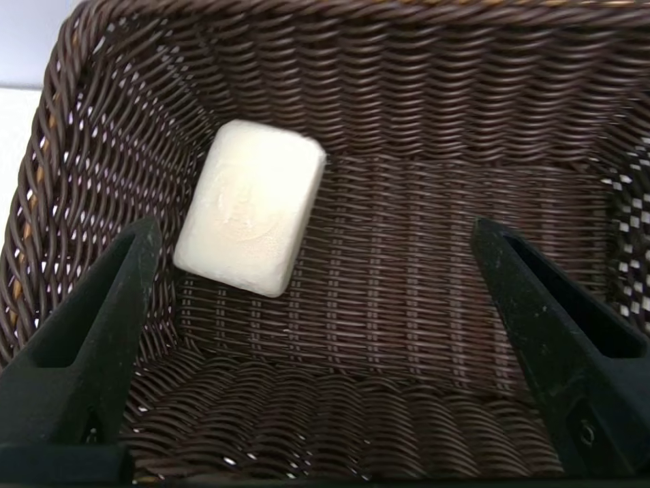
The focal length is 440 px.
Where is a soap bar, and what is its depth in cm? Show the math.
Position in the image: (238, 247)
Edge pixels: (226, 283), (275, 127)
Apparent size = √((275 - 226)² + (283 - 127)²) = 164 px
Actual size ≈ 9.0 cm
Depth = focal length × actual size / apparent size = 440 × 9.0 / 164 = 24.1 cm
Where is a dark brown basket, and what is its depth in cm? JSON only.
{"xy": [513, 110], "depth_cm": 20.8}
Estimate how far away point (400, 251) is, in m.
0.245
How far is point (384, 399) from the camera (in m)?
0.215
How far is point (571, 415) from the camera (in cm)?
8.2
